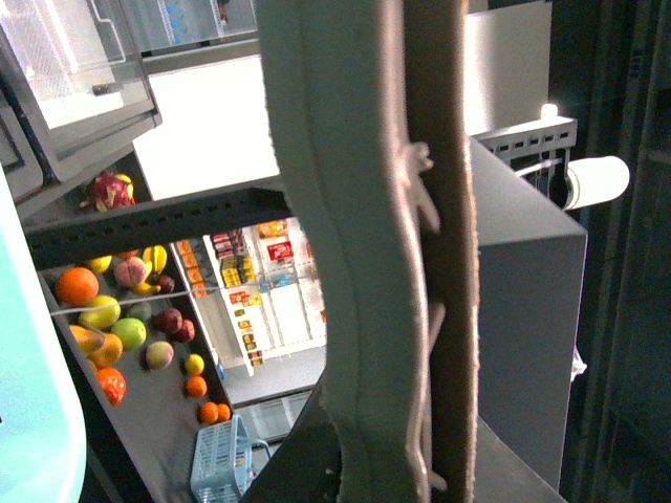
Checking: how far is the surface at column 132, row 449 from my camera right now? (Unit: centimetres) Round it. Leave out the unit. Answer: 88
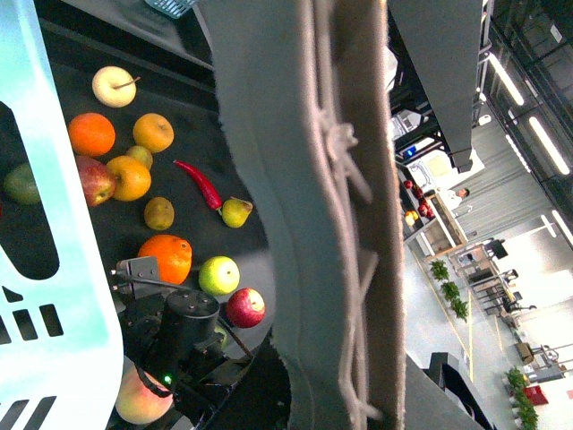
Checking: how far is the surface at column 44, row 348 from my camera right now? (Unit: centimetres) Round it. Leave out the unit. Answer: 24
